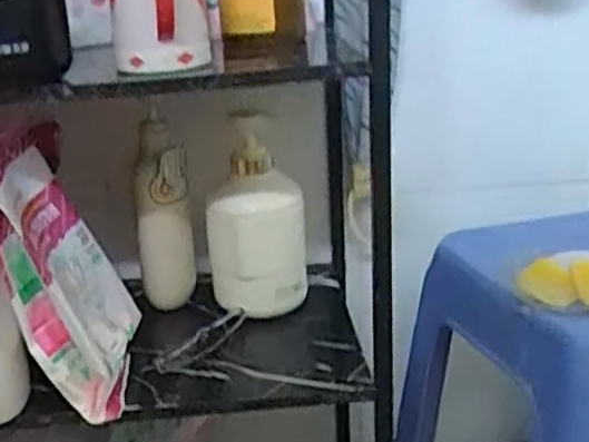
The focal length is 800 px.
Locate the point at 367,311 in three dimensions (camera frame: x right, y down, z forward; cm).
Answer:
(9.7, 12.0, 106.5)

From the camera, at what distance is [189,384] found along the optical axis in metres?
0.750

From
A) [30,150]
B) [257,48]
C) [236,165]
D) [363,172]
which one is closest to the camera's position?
[257,48]

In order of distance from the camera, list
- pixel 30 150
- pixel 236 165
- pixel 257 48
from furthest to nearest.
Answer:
1. pixel 236 165
2. pixel 30 150
3. pixel 257 48

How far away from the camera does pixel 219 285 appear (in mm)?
870

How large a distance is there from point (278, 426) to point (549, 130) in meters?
0.557

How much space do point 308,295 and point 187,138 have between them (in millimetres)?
218

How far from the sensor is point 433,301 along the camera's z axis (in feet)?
2.674

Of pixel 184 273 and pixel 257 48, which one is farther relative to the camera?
pixel 184 273

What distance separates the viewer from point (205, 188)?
83.2 cm

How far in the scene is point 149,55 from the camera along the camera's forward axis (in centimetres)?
58.5

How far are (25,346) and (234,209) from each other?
0.268 meters

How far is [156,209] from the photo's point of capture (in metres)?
0.807

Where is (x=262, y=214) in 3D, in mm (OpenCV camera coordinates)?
(-33, -7, 812)

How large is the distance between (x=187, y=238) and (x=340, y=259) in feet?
0.659

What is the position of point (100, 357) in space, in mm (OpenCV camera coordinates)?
(-171, 121, 697)

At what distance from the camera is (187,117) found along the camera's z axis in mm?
786

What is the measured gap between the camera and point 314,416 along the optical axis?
1.038 m

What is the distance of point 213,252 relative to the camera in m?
0.863

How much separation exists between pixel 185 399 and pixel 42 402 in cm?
12.9

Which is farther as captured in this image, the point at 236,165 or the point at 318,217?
the point at 318,217

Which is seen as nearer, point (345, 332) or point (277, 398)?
point (277, 398)
